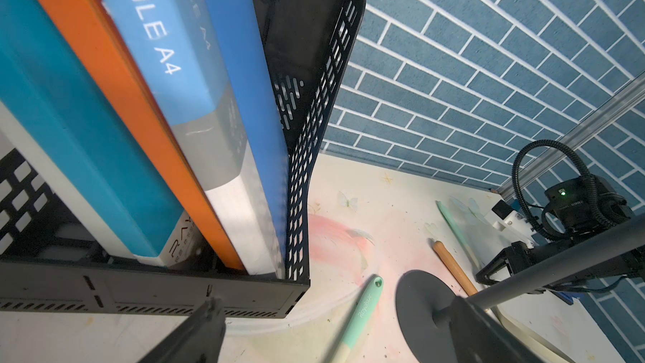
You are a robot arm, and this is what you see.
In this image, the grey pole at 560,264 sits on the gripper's right.
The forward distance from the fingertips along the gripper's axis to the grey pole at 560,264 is 10.5 centimetres.
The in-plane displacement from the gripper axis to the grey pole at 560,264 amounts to 21.6 centimetres right and 9.5 centimetres down.
